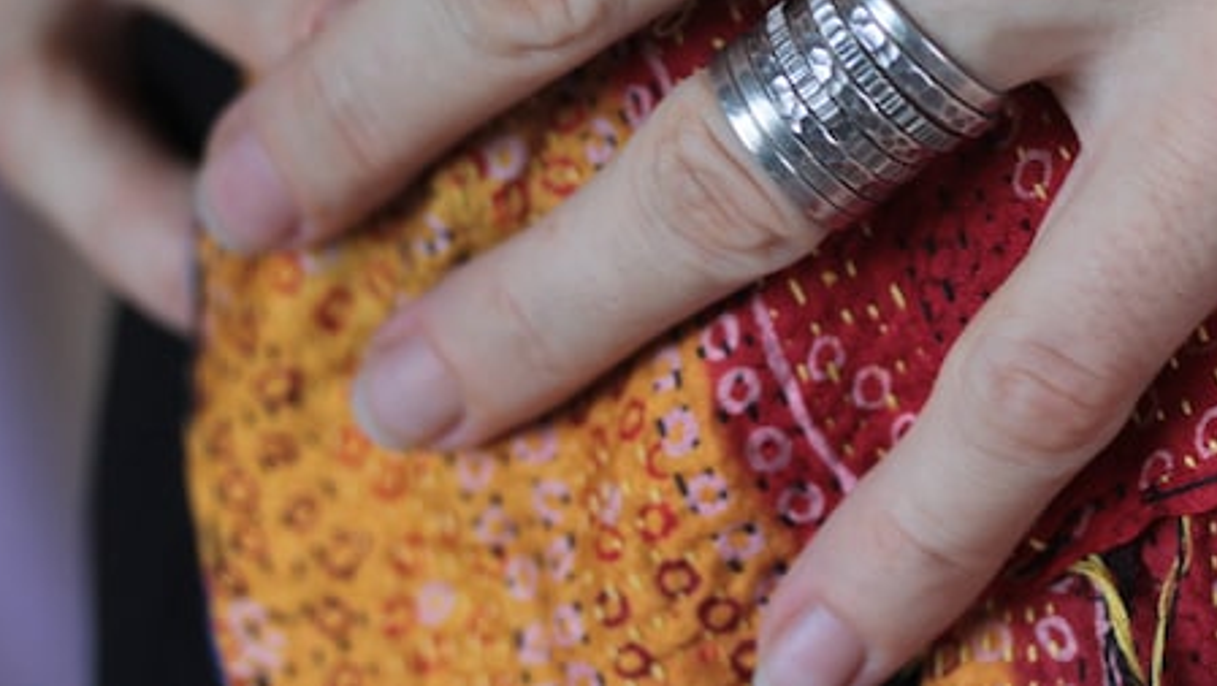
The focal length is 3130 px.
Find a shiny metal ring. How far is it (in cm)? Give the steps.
Position in the image: (847, 96)
Edge pixels: (711, 66), (987, 128)
Size in the image = √((987 − 711)² + (128 − 66)²) = 283 px
Actual size ≈ 2.8 cm
Depth = focal length × actual size ÷ size in the image = 3130 × 2.8 ÷ 283 = 31.0 cm
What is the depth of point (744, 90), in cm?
31.2
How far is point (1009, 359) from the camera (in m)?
0.302
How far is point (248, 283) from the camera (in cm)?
37.4
